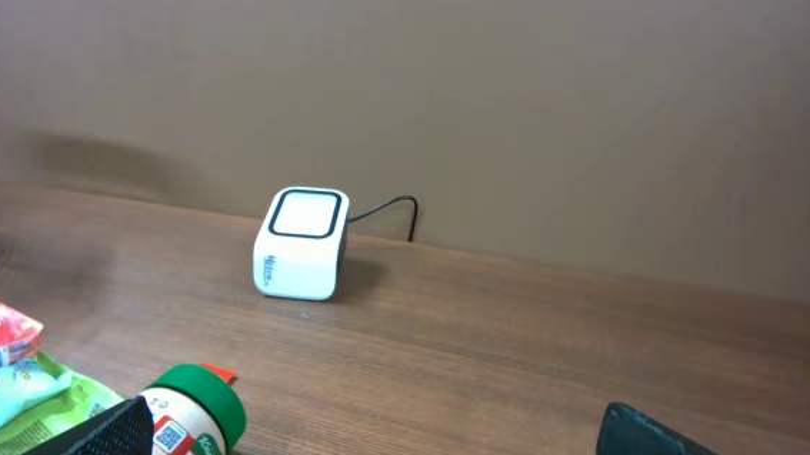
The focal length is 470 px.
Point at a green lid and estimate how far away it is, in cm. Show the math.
Location: (187, 378)
Edge pixels: (169, 369), (243, 429)
Apparent span = sqrt((243 - 169)^2 + (429 - 369)^2) = 95 px
Physical span: about 5.6 cm
Depth = focal length * physical span / apparent span = 470 * 5.6 / 95 = 27.7 cm
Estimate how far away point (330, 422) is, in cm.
34.2
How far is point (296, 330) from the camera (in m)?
0.446
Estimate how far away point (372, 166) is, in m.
0.621
